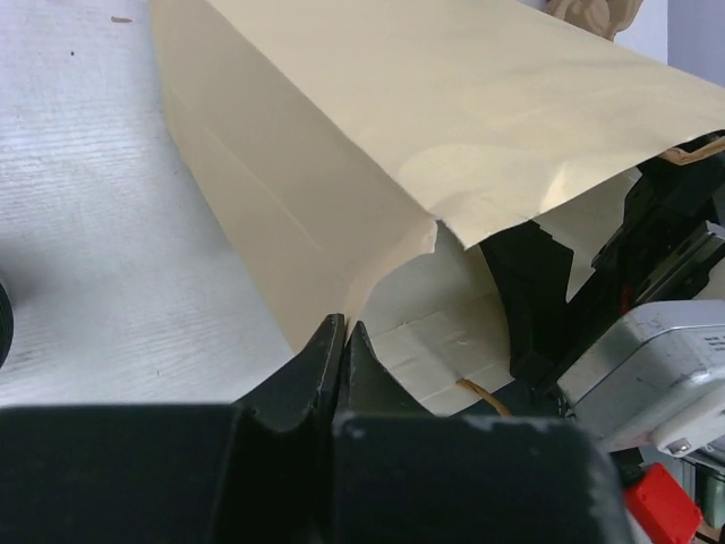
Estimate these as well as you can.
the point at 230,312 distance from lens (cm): 35.5
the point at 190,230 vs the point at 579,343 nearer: point at 579,343
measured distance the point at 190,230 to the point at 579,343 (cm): 27.0
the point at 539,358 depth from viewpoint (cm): 19.8
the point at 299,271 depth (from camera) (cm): 16.9
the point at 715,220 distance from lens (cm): 15.8
